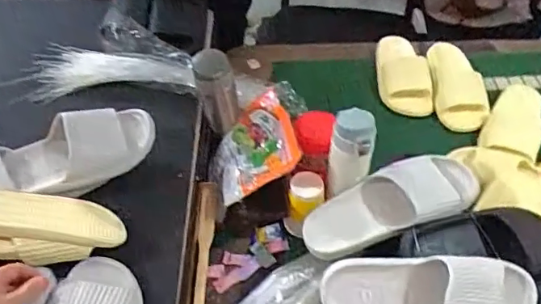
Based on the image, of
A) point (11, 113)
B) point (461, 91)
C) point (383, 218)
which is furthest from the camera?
point (461, 91)

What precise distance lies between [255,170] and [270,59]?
48.0cm

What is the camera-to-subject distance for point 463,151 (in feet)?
3.224

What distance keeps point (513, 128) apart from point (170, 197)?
64.3cm

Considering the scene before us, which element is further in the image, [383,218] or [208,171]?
[208,171]

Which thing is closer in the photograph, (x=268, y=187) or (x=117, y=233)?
(x=117, y=233)

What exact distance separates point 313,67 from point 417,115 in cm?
25.2

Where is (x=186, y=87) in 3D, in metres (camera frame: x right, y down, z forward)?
(-0.156, -0.120, 0.983)

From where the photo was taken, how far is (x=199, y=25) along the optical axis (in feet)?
3.824

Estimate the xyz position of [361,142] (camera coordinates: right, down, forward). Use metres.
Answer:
(0.133, -0.014, 0.768)

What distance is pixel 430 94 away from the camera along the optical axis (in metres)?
1.082

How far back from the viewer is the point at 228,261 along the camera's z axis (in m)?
0.859

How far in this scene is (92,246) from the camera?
0.713 m

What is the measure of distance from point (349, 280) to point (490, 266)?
18.4 cm

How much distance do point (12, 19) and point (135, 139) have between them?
488 mm

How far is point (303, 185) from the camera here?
33.49 inches

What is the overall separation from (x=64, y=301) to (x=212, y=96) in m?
0.423

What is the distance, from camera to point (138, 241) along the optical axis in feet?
2.706

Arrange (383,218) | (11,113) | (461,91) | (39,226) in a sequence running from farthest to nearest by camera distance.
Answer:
(461,91) > (11,113) > (383,218) > (39,226)

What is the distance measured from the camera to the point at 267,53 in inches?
50.18

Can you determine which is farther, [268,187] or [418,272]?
[268,187]

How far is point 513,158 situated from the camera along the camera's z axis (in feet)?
3.113

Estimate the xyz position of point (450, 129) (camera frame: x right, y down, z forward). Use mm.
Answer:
(367, -45, 1076)
